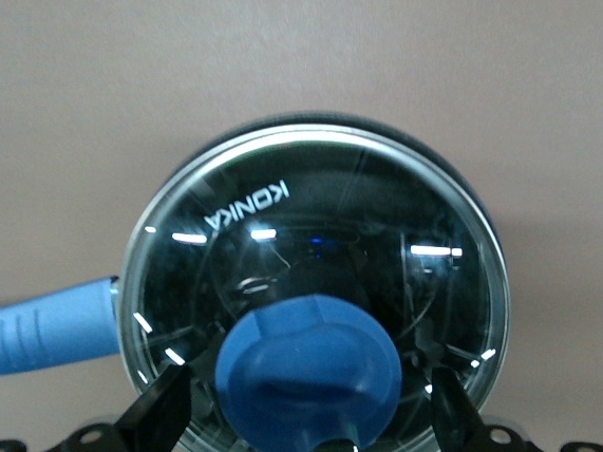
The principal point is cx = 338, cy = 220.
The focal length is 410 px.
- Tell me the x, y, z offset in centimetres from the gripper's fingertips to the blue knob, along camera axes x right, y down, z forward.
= [0.1, -1.5, -3.4]
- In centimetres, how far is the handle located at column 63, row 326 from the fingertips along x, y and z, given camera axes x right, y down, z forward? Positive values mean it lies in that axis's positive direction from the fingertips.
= [-11.7, -1.3, 2.5]
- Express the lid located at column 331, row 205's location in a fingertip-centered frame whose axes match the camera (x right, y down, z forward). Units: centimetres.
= [0.8, -6.8, -1.0]
